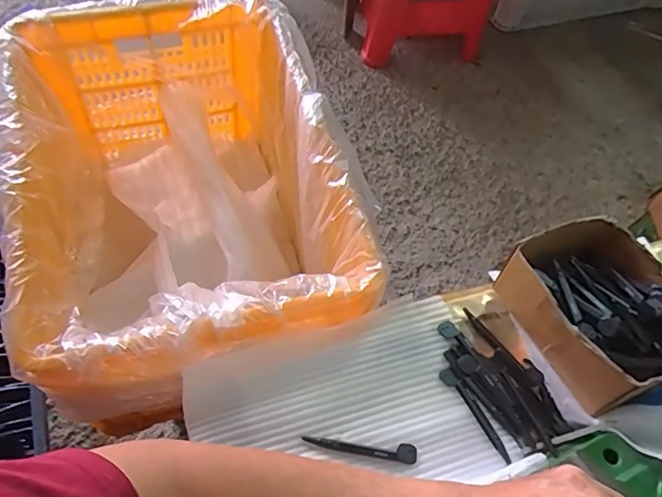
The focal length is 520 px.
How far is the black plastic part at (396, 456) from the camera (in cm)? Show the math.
Edges: (303, 440), (417, 449)
Physical size ≈ 9.9 cm
Size in the image = √((417 - 303)² + (449 - 440)²) = 114 px
Distance = focal length × physical size / size in the image = 520 × 9.9 / 114 = 45.2 cm
